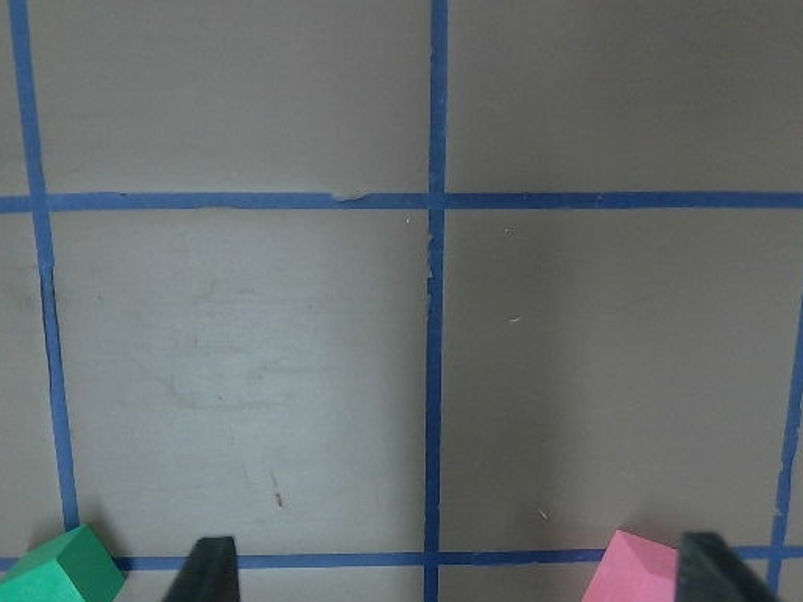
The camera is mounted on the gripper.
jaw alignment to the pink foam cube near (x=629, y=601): Right by 121 millimetres / down by 159 millimetres.
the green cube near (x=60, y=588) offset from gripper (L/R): Left by 224 millimetres.
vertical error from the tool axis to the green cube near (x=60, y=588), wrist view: Down by 147 millimetres.
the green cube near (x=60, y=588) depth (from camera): 438 millimetres.
